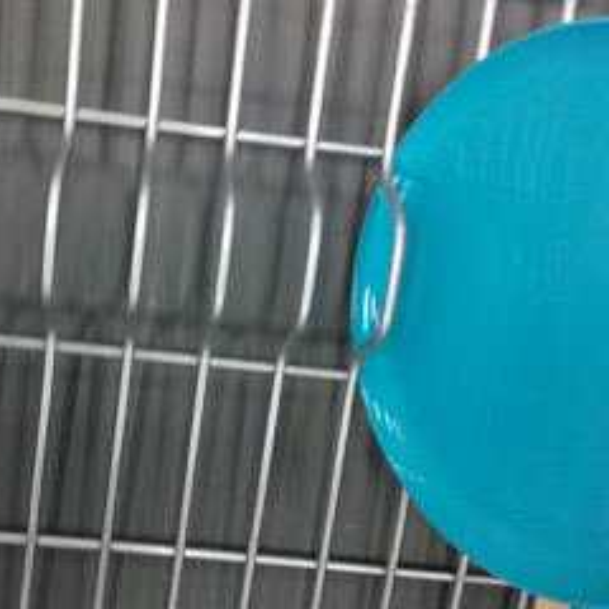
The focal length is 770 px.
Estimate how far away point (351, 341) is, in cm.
33.1
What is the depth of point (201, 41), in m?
0.309
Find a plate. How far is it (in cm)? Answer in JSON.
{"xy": [485, 381], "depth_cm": 27.9}
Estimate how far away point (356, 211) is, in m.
0.324
